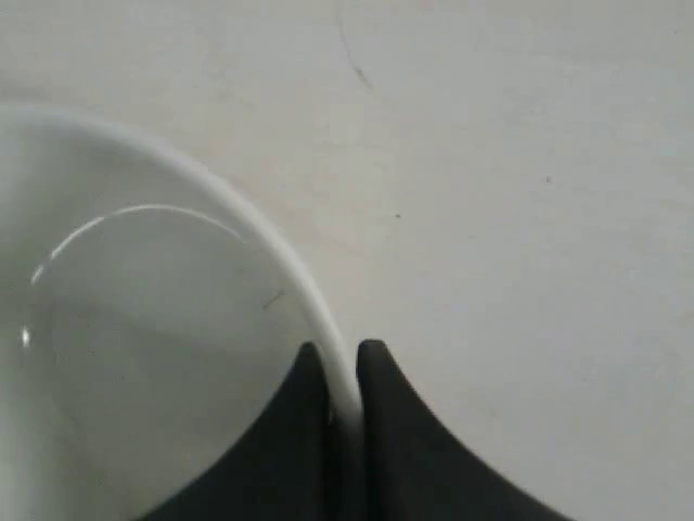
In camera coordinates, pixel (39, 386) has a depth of 0.154 meters.
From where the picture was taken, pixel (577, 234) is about 0.131 meters away.
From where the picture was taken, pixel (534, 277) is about 0.135 meters away.
